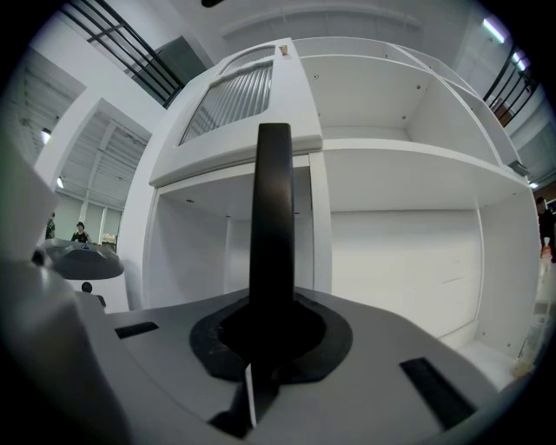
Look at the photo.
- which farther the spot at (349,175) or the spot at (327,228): The spot at (349,175)
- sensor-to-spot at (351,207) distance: 30.7 cm
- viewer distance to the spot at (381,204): 27.3 cm
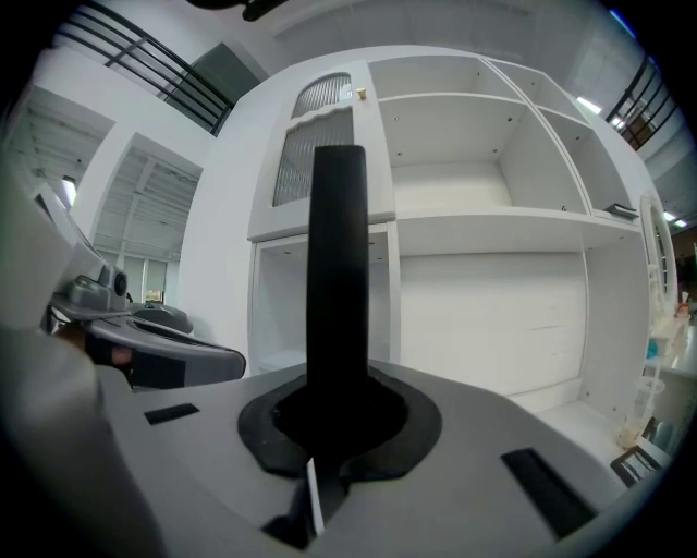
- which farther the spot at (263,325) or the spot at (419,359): The spot at (419,359)
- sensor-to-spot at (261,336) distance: 31.1 cm
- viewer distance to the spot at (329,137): 28.8 cm
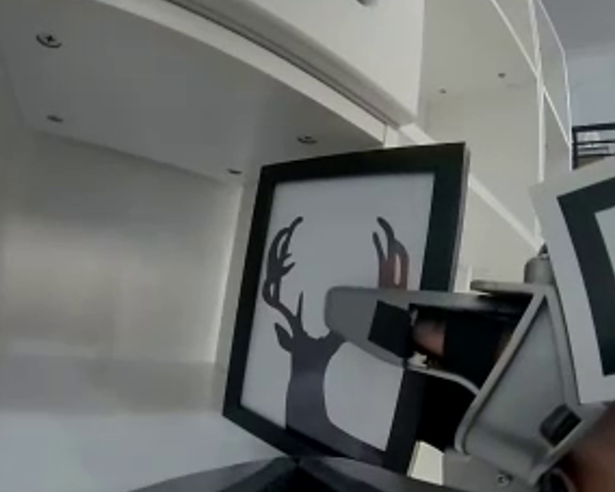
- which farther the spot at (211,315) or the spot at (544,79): The spot at (544,79)
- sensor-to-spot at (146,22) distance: 14.0 cm
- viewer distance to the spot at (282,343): 21.8 cm
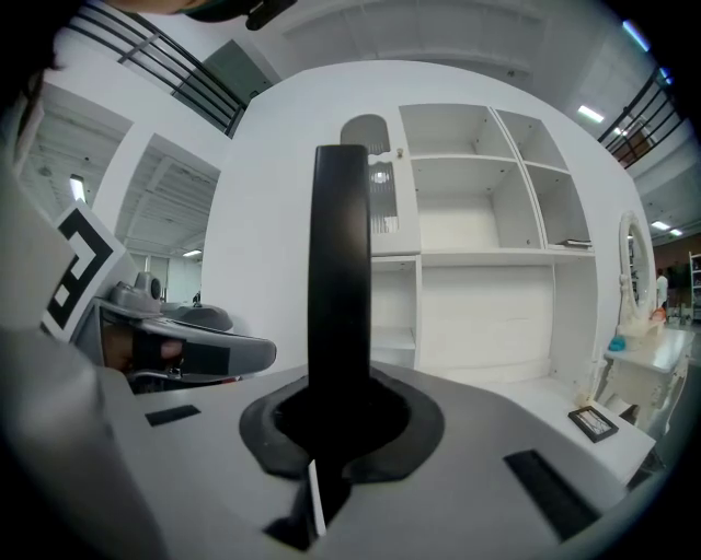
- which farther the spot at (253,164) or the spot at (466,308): The spot at (253,164)
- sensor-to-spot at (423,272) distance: 66.6 cm
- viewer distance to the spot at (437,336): 62.2 cm
